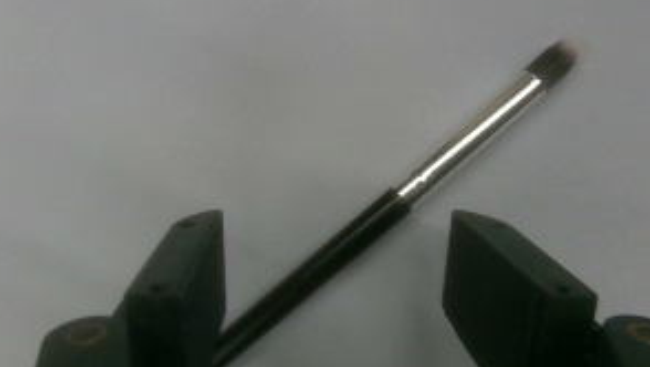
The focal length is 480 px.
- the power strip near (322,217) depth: not visible
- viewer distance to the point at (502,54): 12.7 cm
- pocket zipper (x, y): pocket zipper not found
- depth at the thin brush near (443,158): 12.5 cm
